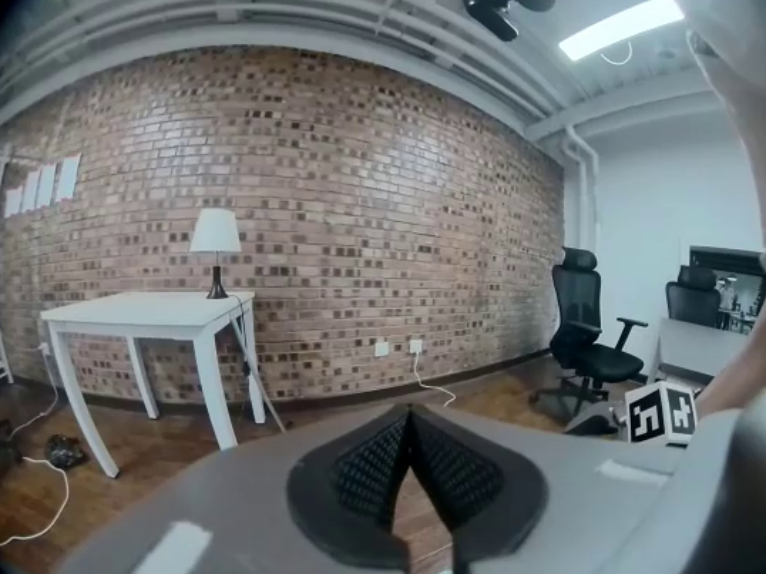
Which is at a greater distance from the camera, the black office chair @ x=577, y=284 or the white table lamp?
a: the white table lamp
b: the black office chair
b
